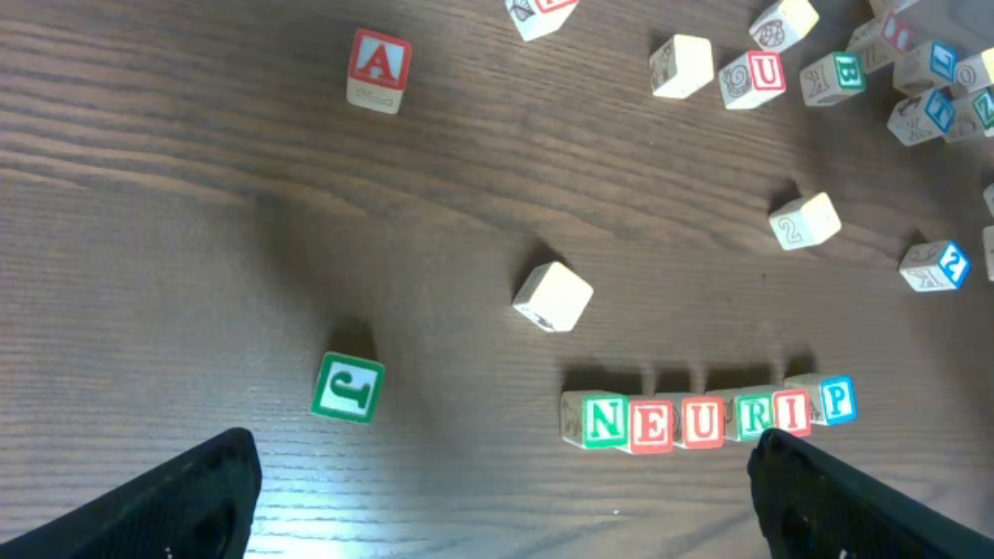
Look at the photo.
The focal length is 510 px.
<question>Tell which is farther away: the green cube @ 350,379 or the pale-sided cube @ 681,62. Reply in plain English.</question>
<answer>Of the green cube @ 350,379 and the pale-sided cube @ 681,62, the more distant from the viewpoint is the pale-sided cube.</answer>
<question>To grasp the green cube @ 350,379, what opening width is needed? A rough figure will do. Reply in plain English.</question>
<answer>For the green cube @ 350,379, the width is 0.03 m.</answer>
<question>Set the gripper width for the pale-sided cube @ 681,62: how wide is it? A rough figure will do. Reply in plain English.</question>
<answer>Edge to edge, the pale-sided cube @ 681,62 spans 0.04 m.</answer>
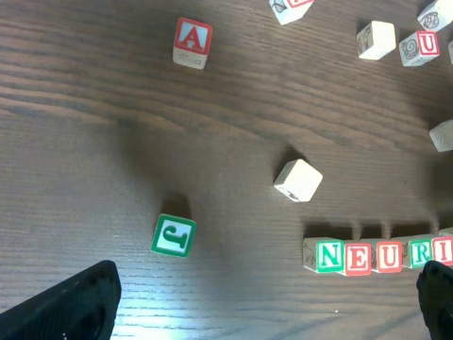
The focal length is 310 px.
<question>Tell which is farther away: the green cube @ 175,230 or the pale-sided cube @ 376,38. Reply in plain English.</question>
<answer>Of the green cube @ 175,230 and the pale-sided cube @ 376,38, the more distant from the viewpoint is the pale-sided cube.</answer>
